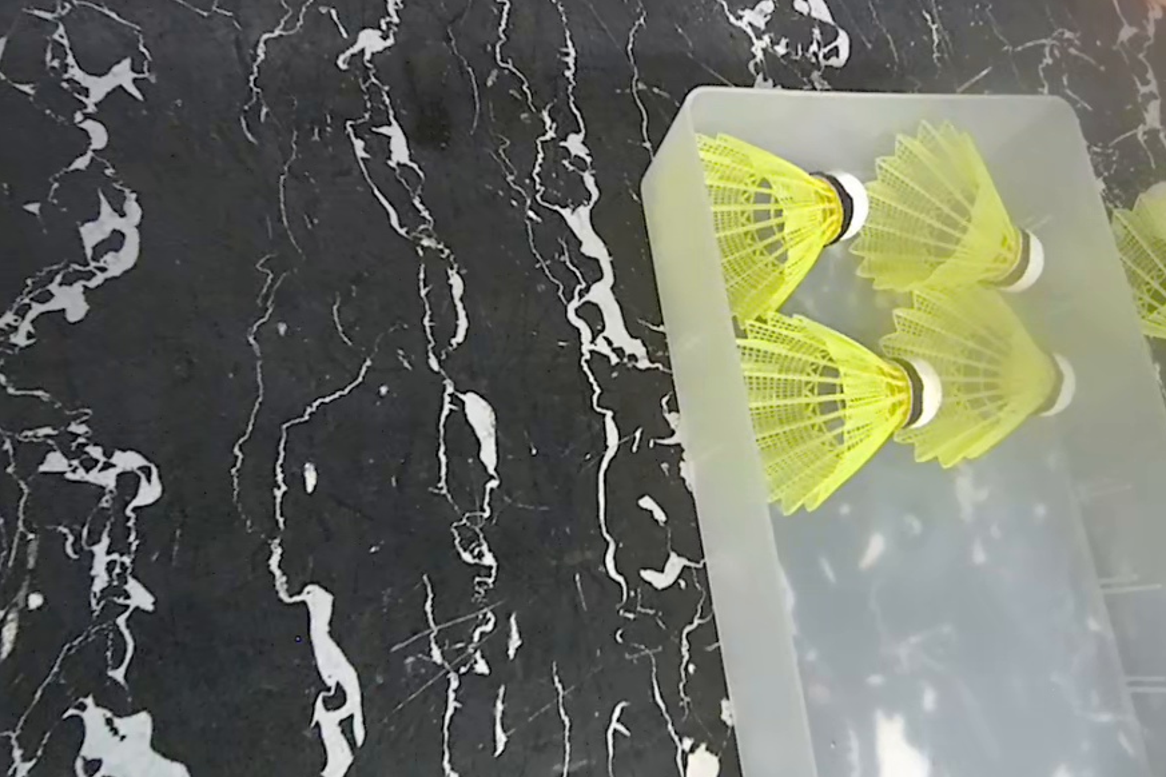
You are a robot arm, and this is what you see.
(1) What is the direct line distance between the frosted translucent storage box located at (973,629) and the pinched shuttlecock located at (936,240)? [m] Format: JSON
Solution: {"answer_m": 0.139}
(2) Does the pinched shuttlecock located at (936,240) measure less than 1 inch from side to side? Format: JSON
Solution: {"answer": false}
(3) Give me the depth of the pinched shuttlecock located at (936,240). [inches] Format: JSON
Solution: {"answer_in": 13.3}
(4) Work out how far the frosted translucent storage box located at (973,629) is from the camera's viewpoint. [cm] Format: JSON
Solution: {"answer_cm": 34.0}
